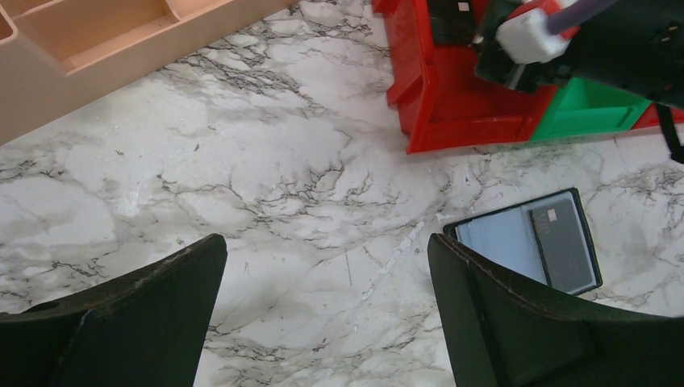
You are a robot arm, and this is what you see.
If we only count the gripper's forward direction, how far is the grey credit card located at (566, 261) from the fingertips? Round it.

About 9cm

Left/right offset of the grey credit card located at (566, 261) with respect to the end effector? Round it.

22cm right

